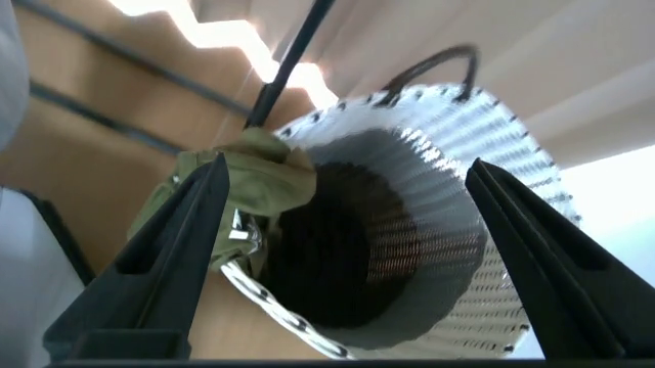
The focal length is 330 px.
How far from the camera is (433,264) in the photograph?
2.200 feet

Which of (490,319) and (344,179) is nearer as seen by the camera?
(490,319)

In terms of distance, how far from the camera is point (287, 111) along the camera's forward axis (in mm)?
799

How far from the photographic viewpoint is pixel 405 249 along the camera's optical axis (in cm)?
74.0

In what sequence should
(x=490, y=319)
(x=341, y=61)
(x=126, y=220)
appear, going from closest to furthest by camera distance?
(x=490, y=319) → (x=126, y=220) → (x=341, y=61)

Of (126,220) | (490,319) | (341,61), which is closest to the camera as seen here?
(490,319)

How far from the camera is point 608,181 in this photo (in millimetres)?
743

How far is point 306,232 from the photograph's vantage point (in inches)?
29.47

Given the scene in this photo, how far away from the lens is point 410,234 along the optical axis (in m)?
0.728

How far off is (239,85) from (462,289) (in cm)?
62.5

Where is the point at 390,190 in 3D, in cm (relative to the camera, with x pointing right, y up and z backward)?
(14.2, -1.0, -73.2)

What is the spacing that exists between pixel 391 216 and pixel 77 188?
62.1 centimetres

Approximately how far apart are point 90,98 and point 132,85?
79 mm

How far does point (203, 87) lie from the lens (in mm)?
725

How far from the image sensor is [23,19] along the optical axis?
62.2cm

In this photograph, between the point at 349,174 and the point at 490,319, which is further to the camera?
the point at 349,174

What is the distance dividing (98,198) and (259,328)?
0.399 metres

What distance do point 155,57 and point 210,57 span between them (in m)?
0.114

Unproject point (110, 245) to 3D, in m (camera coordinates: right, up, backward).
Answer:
(-0.394, -0.109, -0.608)

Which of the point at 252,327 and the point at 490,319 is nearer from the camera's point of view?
the point at 490,319

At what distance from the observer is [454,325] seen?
0.488m

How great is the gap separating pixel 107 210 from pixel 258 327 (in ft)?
1.216

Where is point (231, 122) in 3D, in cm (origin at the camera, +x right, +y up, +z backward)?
(-20.6, 14.1, -73.6)
